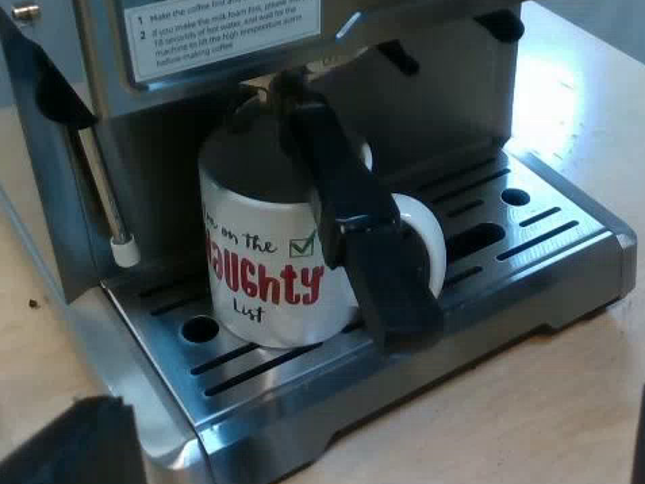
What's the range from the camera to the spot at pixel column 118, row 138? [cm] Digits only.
39.2
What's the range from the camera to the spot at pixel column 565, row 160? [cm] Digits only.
65.0
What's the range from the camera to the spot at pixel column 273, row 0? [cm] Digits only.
27.3
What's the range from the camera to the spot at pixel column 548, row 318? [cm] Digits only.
47.9
